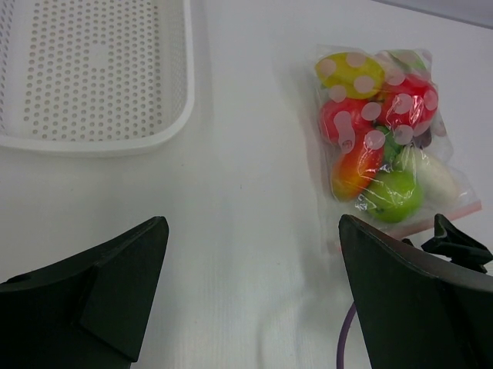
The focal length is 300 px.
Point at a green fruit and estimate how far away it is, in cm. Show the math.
Pixel: (394, 195)
Edge pixels: (365, 197), (423, 197)
Size in the image = 423 - 365 = 58 px
Real size ≈ 8.4 cm
Distance from the camera = focal length * real size / size in the image = 300 * 8.4 / 58 = 43.4 cm
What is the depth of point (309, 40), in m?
0.54
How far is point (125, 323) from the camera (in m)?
0.10
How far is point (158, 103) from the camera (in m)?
0.42
